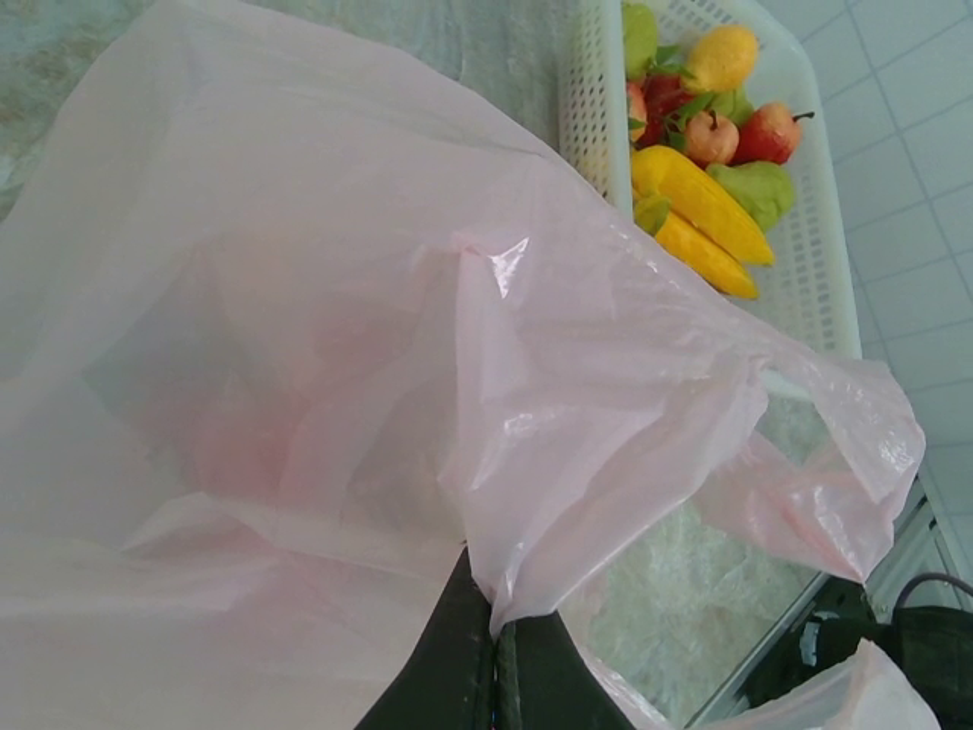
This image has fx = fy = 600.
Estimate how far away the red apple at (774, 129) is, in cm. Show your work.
Actual span ~ 4.7 cm
Endpoints: (766, 159), (782, 104)
Span in pixels = sqrt((782 - 766)**2 + (159 - 104)**2) = 57 px
Distance from the camera = focal length * actual span / span in pixels = 600 * 4.7 / 57 = 49.5 cm
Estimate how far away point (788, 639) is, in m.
0.504
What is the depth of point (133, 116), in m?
0.283
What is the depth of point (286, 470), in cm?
27.3
